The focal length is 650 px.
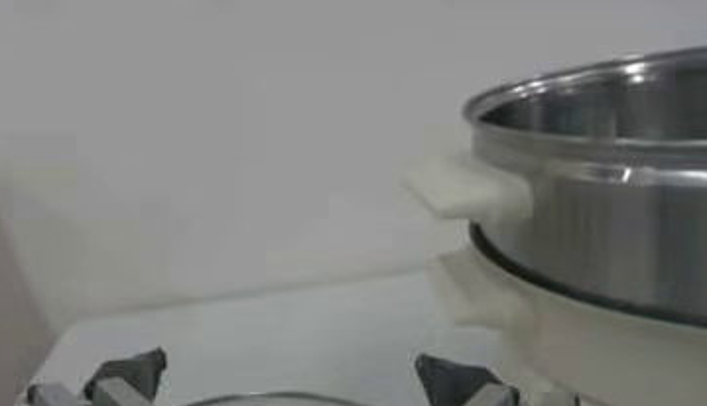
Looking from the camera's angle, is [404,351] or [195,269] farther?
[195,269]

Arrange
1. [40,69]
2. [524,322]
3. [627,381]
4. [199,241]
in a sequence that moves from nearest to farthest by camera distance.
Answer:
1. [627,381]
2. [524,322]
3. [40,69]
4. [199,241]

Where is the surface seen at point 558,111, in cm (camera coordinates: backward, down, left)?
(-47.5, -6.4, -14.1)

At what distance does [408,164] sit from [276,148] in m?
0.140

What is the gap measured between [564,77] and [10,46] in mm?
521

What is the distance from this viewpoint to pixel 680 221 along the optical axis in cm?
26.4

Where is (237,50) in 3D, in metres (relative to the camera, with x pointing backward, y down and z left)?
(-0.647, -0.154, 0.118)

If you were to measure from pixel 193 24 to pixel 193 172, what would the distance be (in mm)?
153

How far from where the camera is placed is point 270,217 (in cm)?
70.1

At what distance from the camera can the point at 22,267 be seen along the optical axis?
69.1 cm

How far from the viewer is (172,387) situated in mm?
560

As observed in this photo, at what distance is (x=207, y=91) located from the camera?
2.151 ft

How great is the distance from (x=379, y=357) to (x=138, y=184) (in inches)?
12.36

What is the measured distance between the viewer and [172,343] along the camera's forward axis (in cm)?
63.2

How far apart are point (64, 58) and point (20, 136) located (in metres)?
0.098

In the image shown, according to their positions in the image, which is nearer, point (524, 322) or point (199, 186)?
point (524, 322)

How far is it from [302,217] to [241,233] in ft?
0.227

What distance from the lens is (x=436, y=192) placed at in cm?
33.7

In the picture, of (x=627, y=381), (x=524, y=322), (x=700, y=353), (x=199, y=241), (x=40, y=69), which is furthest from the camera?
(x=199, y=241)

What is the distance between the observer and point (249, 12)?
63.7 centimetres

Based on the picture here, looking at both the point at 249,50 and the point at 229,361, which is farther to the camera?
the point at 249,50

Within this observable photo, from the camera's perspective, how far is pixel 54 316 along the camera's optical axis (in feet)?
2.340

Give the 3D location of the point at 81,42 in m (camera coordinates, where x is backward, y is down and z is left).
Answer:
(-0.628, -0.163, 0.276)
